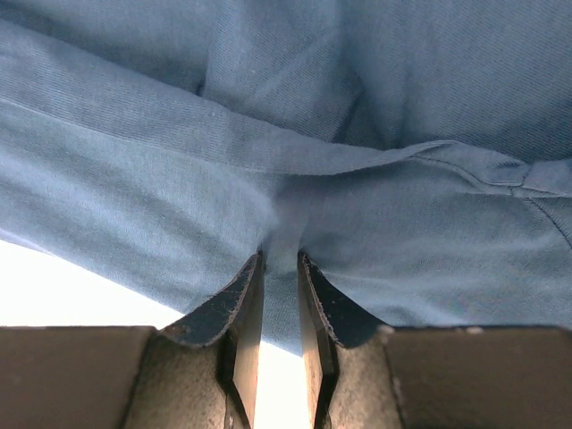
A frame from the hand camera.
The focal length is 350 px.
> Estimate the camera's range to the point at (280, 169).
Approx. 0.112 metres
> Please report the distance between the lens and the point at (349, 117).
Approx. 0.112 metres
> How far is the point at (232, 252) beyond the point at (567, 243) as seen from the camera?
Approx. 0.037 metres
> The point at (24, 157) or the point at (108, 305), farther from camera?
The point at (108, 305)
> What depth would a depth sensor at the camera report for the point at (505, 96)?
Approx. 0.099 metres
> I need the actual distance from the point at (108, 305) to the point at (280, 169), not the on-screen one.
Approx. 0.140 metres
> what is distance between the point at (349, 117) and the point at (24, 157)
Approx. 0.130 metres
